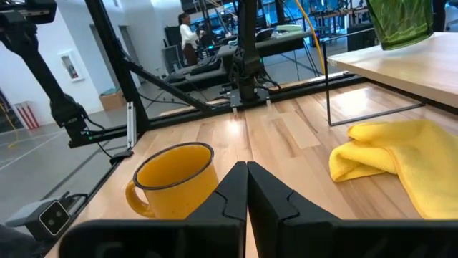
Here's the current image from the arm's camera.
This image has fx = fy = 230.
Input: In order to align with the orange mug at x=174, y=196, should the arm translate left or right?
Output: left
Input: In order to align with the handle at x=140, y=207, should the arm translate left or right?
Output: left
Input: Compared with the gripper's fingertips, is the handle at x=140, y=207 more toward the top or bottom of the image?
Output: bottom
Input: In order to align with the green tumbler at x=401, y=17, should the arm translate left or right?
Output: right
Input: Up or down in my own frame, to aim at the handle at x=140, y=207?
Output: down
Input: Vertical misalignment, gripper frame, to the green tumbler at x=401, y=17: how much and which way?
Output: up by 0.091 meters
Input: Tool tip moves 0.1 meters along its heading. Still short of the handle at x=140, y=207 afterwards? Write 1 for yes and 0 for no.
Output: 1
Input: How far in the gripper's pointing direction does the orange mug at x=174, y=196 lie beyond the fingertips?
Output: about 0.133 meters
